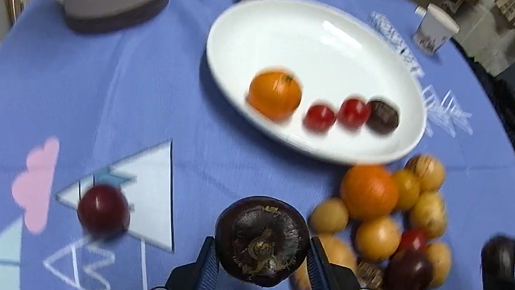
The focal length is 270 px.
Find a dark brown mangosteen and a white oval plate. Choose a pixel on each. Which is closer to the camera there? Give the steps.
Dark brown mangosteen: at (263, 241), depth ≈ 11.0 cm
White oval plate: at (333, 21), depth ≈ 33.2 cm
Comparison: 11.0 < 33.2
Answer: dark brown mangosteen
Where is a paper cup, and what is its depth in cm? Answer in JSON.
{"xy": [432, 29], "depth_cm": 37.0}
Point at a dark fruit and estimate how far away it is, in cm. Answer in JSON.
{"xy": [382, 116], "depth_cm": 25.5}
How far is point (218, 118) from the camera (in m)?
0.244
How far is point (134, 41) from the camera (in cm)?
27.0
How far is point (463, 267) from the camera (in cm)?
23.5
